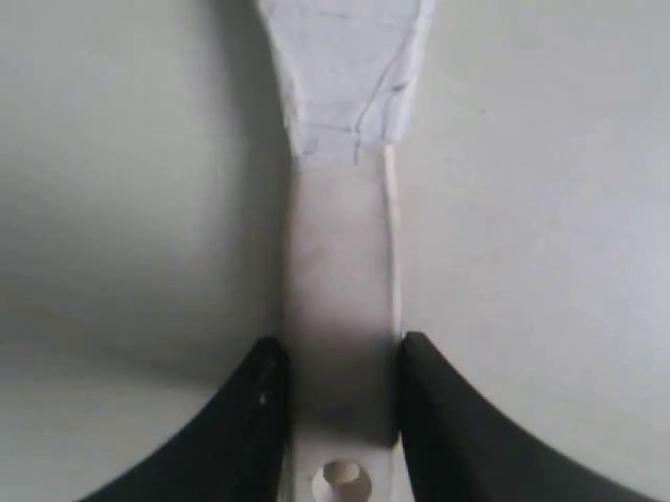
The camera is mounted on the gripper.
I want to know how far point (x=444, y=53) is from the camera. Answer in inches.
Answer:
4.3 inches
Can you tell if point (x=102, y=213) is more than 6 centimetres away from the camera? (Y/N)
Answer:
Y
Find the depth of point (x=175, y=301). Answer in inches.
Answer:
4.9 inches
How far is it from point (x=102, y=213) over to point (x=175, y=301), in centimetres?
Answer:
2.7 centimetres
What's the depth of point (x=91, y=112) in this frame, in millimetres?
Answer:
113 millimetres
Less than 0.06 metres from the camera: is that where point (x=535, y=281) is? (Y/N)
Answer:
N
